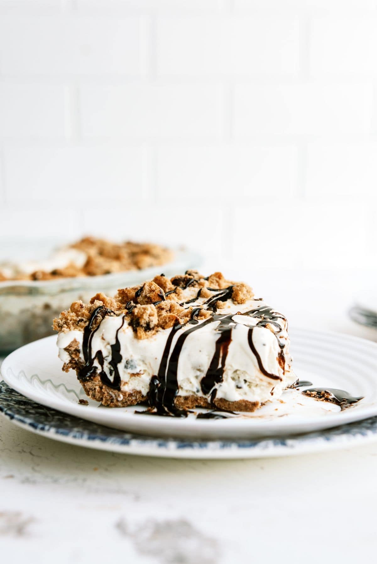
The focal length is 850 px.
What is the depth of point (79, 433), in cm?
35.7
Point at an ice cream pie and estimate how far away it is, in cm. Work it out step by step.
Position in the image: (177, 346)
Edge pixels: (59, 341), (287, 349)
Apparent size = sqrt((287 - 59)^2 + (349 - 341)^2) = 228 px
Actual size ≈ 11.5 cm
Distance from the camera = focal length * actual size / apparent size = 850 * 11.5 / 228 = 42.9 cm
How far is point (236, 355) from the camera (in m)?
0.42
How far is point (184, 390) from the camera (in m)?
0.43
